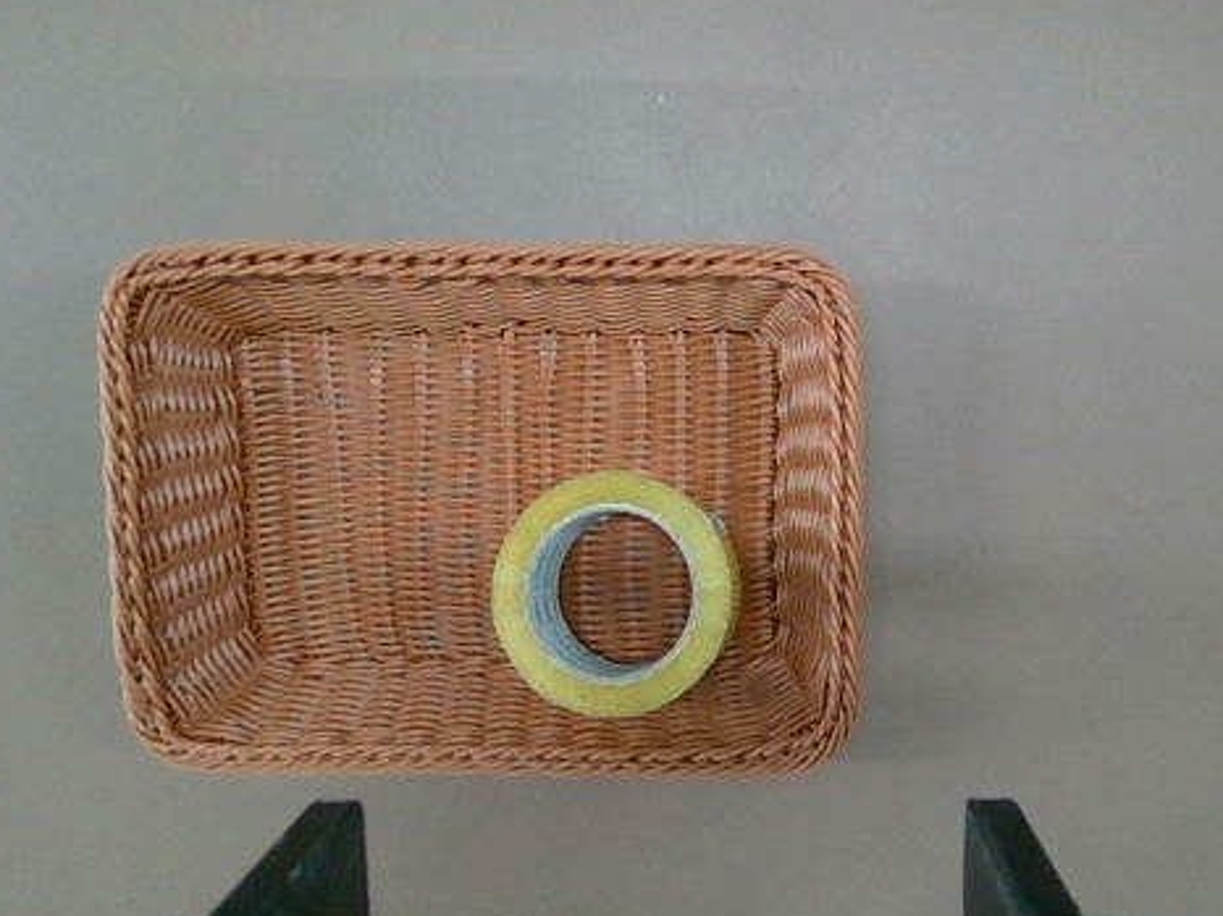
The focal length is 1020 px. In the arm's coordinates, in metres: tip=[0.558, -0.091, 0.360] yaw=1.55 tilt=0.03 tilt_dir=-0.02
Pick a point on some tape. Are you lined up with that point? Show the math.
Tape: at (557, 665)
Spot straight below the gripper: (713, 482)
Error right in the image ≈ -0.071 m
Error up in the image ≈ -0.072 m
Image right, in the arm's axes = (cos(yaw), sin(yaw)) = (cos(1.55), sin(1.55)) = (0.021, 1.000)
Image up, in the arm's axes = (-sin(yaw), cos(yaw)) = (-1.000, 0.021)
Move = error right * image right + error up * image up = -0.071 * (0.021, 1.000) + (-0.072) * (-1.000, 0.021) = (0.071, -0.073) m
New position = tip + move = (0.558, -0.091) + (0.071, -0.073) = (0.629, -0.164) m
Distance to move = sqrt(0.071^2 + (-0.073)^2) = 0.102 m
Lined up (within 0.02 m)? 0.102 >= 0.02, so no
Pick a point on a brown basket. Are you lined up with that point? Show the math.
Brown basket: at (337, 416)
Spot straight below the gripper: (713, 482)
Error right in the image ≈ -0.190 m
Error up in the image ≈ 0.036 m
Image right, in the arm's axes = (cos(yaw), sin(yaw)) = (cos(1.55), sin(1.55)) = (0.021, 1.000)
Image up, in the arm's axes = (-sin(yaw), cos(yaw)) = (-1.000, 0.021)
Move = error right * image right + error up * image up = -0.190 * (0.021, 1.000) + 0.036 * (-1.000, 0.021) = (-0.040, -0.189) m
New position = tip + move = (0.558, -0.091) + (-0.040, -0.189) = (0.518, -0.280) m
Distance to move = sqrt((-0.040)^2 + (-0.189)^2) = 0.193 m
Lined up (within 0.02 m)? 0.193 >= 0.02, so no
